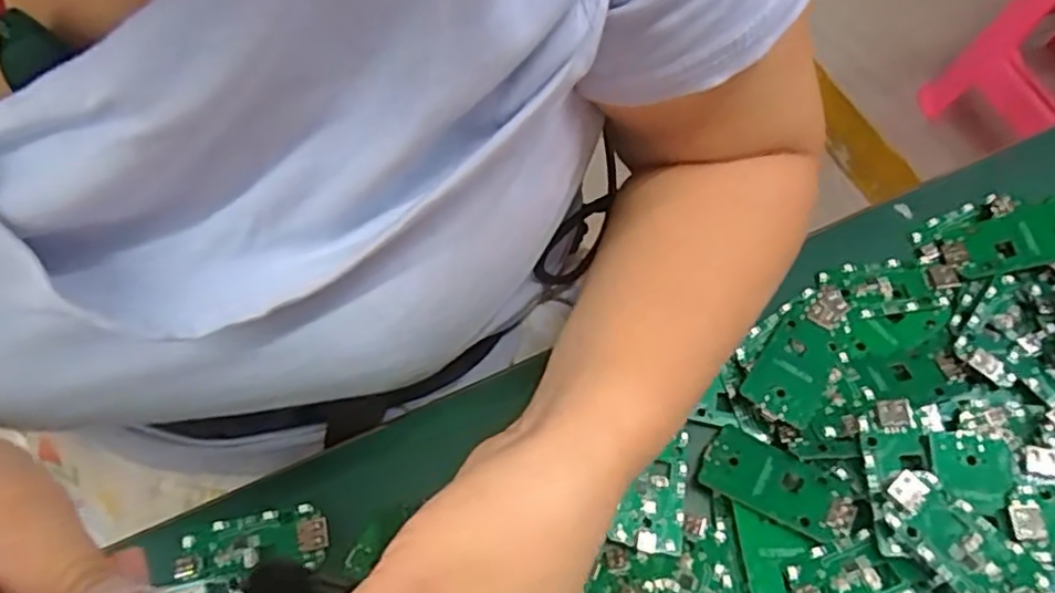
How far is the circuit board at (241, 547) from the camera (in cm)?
31.0
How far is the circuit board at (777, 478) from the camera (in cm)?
30.8
